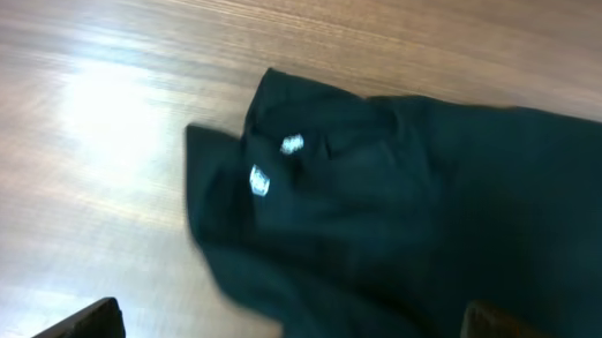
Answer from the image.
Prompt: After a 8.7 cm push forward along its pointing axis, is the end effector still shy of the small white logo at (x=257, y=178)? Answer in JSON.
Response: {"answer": true}

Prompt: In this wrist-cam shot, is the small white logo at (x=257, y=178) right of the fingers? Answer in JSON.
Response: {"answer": false}

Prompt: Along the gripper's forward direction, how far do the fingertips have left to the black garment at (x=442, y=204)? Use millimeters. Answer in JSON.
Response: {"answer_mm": 216}

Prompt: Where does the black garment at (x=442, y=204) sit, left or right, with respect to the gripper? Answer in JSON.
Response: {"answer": "right"}

